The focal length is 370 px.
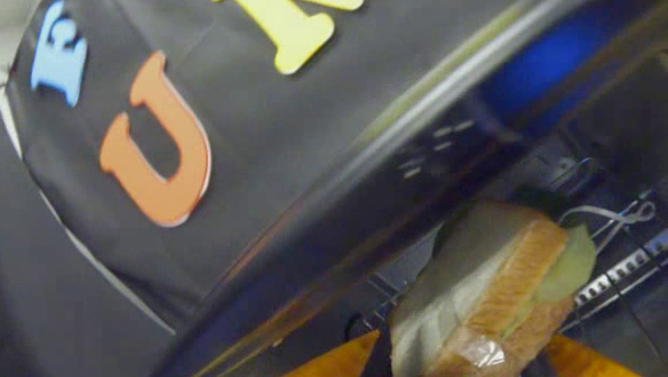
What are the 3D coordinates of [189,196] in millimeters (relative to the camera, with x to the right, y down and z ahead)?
(-269, 16, 633)

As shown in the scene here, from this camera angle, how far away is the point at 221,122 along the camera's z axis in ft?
1.910

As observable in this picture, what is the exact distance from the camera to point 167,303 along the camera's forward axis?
0.715m

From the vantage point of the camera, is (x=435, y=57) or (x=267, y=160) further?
(x=267, y=160)

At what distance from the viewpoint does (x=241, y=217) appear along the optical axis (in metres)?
0.605

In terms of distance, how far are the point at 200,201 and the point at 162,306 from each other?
32.7 cm

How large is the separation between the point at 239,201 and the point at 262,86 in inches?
8.22

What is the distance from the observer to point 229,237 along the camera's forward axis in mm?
622

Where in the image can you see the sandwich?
[484,308]

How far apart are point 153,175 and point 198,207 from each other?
0.128 m

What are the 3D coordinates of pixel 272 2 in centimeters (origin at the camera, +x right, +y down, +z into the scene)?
(-12.5, -33.0, 51.6)

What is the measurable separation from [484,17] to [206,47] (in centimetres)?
45.1

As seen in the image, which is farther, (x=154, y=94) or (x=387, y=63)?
(x=154, y=94)

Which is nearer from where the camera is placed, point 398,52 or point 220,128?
point 398,52

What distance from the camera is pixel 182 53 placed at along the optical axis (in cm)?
58.2

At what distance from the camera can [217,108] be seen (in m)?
0.580

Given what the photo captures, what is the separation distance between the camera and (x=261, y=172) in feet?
1.891

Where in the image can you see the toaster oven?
(634, 55)

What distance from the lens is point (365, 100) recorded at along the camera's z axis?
1.644ft
